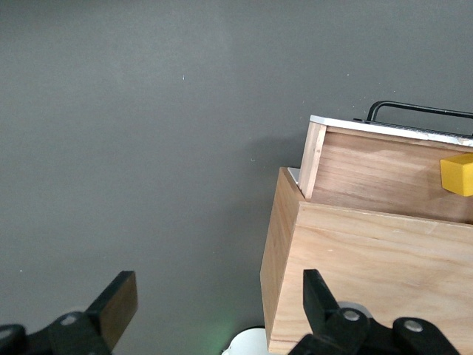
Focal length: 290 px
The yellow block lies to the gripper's right.
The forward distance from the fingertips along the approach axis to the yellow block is 26.2 centimetres.
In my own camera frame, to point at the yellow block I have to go up.
